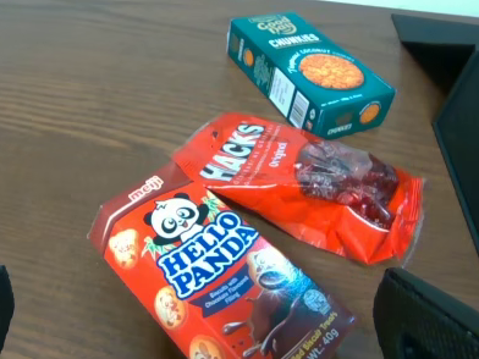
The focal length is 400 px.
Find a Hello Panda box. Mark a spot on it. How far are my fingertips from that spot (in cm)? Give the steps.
Where the fingertips would meet: at (187, 287), depth ≈ 9.5 cm
Hello Panda box: at (241, 309), depth ≈ 19.2 cm
Forward = object depth − fingertip depth = 19.2 − 9.5 = 9.7 cm
Right of the fingertips ≈ 2.5 cm
Down from the fingertips ≈ 4.5 cm
Distance = √(forward² + right² + down²) = √(9.7² + 2.5² + 4.5²) = 11.0 cm
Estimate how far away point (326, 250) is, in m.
0.265
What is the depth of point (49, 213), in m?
0.280
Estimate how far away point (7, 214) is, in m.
0.277
